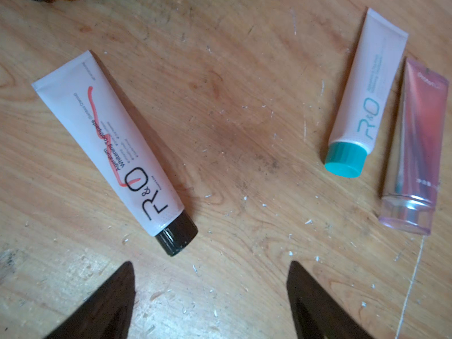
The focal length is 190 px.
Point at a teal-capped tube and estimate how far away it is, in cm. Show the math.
Position in the image: (363, 95)
Endpoints: (345, 89), (386, 101)
Apparent size = sqrt((386 - 345)**2 + (101 - 89)**2) = 43 px
Real size ~ 3.9 cm
Distance = focal length * real size / apparent size = 190 * 3.9 / 43 = 17.2 cm
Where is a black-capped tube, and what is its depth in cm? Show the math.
Position in the image: (117, 145)
Endpoints: (59, 68), (193, 237)
Apparent size = sqrt((193 - 59)**2 + (237 - 68)**2) = 216 px
Real size ~ 16.0 cm
Distance = focal length * real size / apparent size = 190 * 16.0 / 216 = 14.1 cm
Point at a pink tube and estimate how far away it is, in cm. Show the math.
Position in the image: (415, 145)
Endpoints: (403, 230), (431, 70)
Apparent size = sqrt((431 - 403)**2 + (230 - 70)**2) = 162 px
Real size ~ 16.6 cm
Distance = focal length * real size / apparent size = 190 * 16.6 / 162 = 19.5 cm
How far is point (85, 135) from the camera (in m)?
0.141
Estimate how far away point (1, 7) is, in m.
0.147
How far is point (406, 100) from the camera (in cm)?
19.3
